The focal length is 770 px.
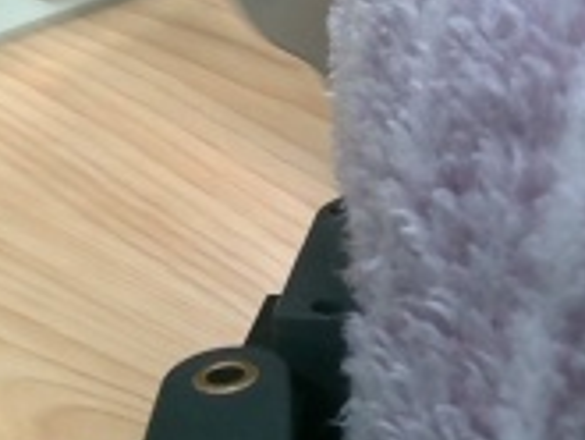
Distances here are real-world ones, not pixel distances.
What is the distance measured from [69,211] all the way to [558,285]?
18.8 cm

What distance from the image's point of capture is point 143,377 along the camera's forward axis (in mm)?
191

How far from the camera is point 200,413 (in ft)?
0.227

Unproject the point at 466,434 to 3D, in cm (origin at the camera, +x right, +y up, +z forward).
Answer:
(1.5, -1.8, 6.4)

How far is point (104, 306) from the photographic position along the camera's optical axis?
20.7 cm

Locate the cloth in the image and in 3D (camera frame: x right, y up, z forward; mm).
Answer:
[583, 157], at (24, 5, 60)

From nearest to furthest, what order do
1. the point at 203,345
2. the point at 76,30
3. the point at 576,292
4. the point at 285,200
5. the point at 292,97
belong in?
1. the point at 576,292
2. the point at 203,345
3. the point at 285,200
4. the point at 292,97
5. the point at 76,30

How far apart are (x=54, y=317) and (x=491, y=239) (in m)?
0.163

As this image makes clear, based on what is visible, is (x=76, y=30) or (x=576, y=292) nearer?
(x=576, y=292)

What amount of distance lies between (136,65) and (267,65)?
4.3 cm

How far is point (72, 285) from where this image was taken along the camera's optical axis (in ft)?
0.697

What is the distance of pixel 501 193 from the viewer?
0.063 metres

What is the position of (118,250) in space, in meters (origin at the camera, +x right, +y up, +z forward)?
(-0.044, -0.008, 0.218)

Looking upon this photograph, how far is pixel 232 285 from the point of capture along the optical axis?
0.205 m

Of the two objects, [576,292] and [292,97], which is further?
[292,97]

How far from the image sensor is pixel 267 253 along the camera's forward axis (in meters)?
0.210

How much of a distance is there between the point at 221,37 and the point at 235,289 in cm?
10.7

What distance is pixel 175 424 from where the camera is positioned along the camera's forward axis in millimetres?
68
